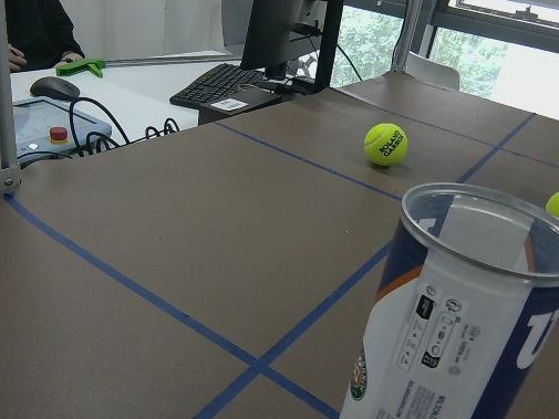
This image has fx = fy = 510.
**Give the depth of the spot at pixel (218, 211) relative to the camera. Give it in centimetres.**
The spot at pixel (218, 211) sits about 61.9 cm away.

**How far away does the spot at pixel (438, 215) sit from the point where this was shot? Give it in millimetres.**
Depth: 247 mm.

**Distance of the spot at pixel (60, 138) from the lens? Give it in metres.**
It's about 0.879 m away.

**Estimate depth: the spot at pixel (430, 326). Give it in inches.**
The depth is 8.3 in.

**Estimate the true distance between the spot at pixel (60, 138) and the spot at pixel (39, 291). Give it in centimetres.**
About 50.2 cm.

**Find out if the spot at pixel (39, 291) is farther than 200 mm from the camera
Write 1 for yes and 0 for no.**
1

